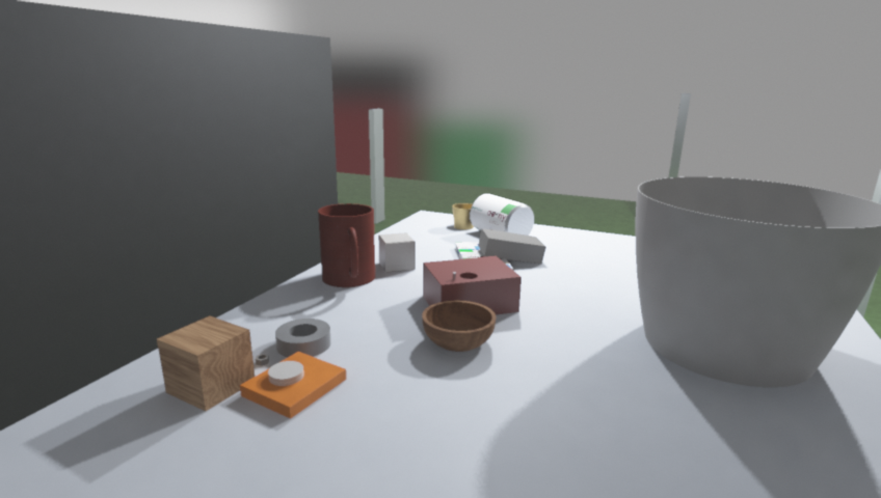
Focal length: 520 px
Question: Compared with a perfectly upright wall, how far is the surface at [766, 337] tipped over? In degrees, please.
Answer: 12°

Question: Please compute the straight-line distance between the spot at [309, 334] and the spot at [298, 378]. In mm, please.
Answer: 112 mm

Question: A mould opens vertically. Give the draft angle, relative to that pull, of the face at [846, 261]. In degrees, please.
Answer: 6°

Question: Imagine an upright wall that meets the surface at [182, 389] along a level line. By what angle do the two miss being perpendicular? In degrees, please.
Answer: 90°

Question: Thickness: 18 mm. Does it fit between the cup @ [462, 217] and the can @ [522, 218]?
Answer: no

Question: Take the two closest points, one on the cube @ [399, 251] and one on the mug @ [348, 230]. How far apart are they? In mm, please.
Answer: 18 mm

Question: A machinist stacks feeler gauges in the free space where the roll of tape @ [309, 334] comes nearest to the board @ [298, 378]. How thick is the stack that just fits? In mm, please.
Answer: 6 mm

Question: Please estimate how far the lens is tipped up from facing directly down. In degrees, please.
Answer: 72°

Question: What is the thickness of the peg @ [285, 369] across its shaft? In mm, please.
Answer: 33 mm

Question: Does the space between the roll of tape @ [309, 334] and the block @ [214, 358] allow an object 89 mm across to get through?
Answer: no

